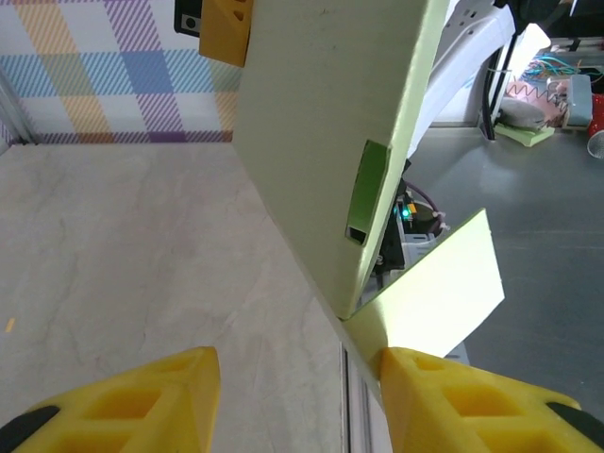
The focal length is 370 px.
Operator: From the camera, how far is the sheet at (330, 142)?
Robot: 10.5 centimeters
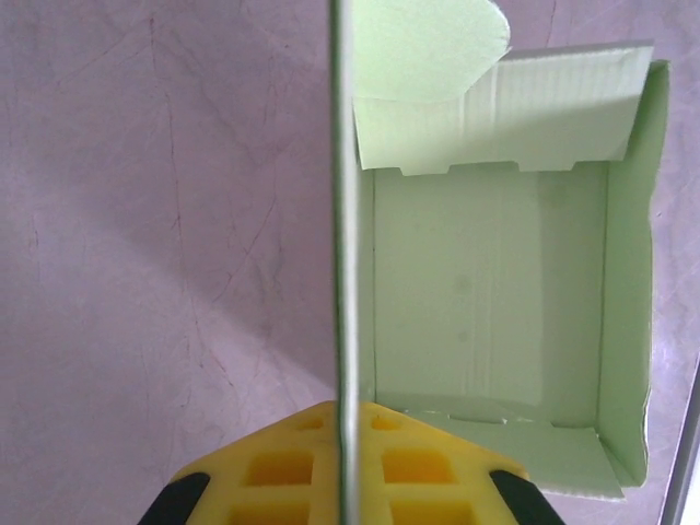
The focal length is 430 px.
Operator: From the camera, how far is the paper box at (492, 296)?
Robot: 19.6 centimeters
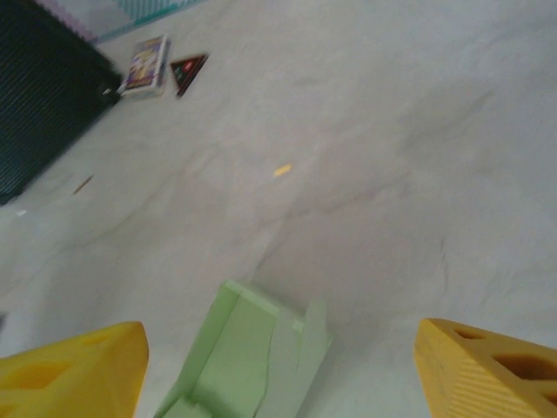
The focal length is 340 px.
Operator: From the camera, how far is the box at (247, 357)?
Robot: 32.5 centimeters
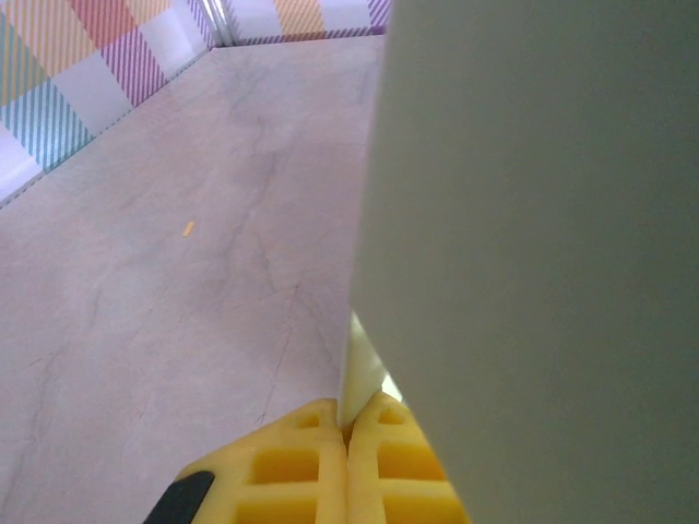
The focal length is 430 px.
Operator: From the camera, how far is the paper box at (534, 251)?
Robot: 4.5 centimeters
